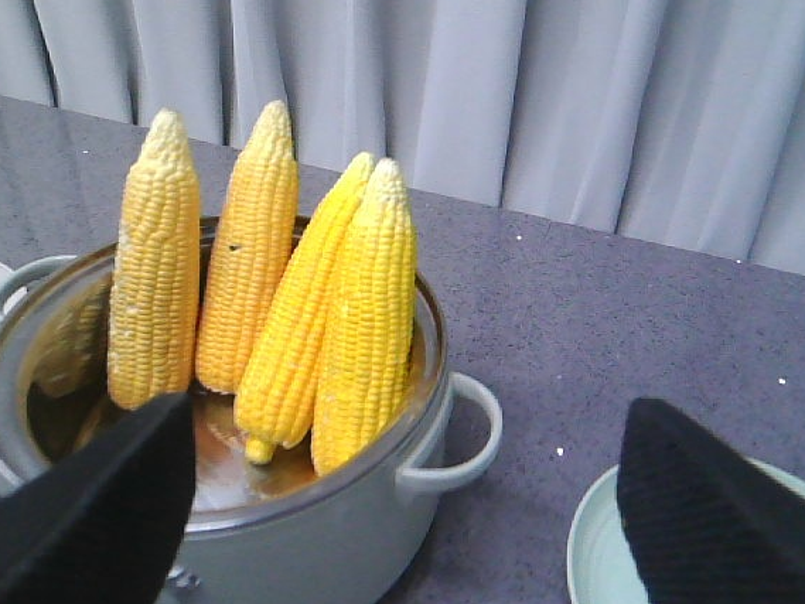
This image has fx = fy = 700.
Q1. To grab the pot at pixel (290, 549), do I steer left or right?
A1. Left, judging by the image.

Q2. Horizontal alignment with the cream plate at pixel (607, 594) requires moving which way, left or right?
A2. Right, as far as I can tell.

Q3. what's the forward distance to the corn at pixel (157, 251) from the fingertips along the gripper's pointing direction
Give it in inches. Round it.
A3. About 11 inches along the axis.

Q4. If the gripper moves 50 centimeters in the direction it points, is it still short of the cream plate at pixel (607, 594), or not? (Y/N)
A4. N

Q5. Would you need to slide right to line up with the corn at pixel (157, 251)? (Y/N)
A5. N

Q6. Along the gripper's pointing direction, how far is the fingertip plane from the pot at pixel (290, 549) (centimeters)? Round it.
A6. It's 14 centimeters.

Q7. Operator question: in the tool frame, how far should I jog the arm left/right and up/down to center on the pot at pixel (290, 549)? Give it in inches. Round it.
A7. Shift 2 inches to the left and 6 inches down.

